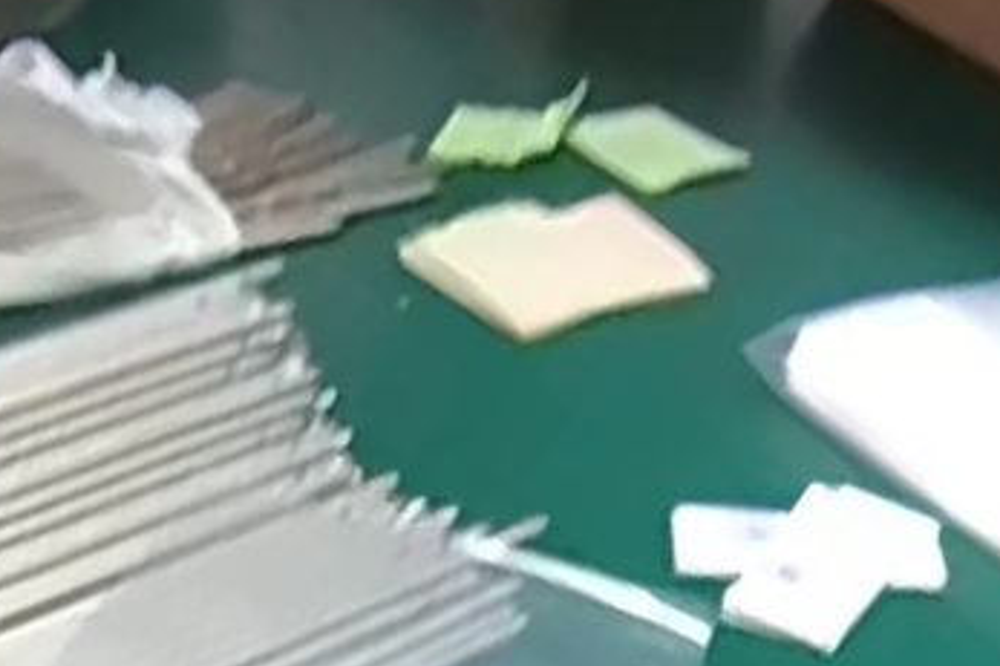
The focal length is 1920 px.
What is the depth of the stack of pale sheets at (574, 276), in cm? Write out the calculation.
Endpoints: (400, 245), (710, 282)
Real span ≈ 15.4 cm
Span in pixels = sqrt((710 - 400)^2 + (282 - 245)^2) = 312 px
Distance from the camera = focal length * real span / span in pixels = 1920 * 15.4 / 312 = 94.8 cm
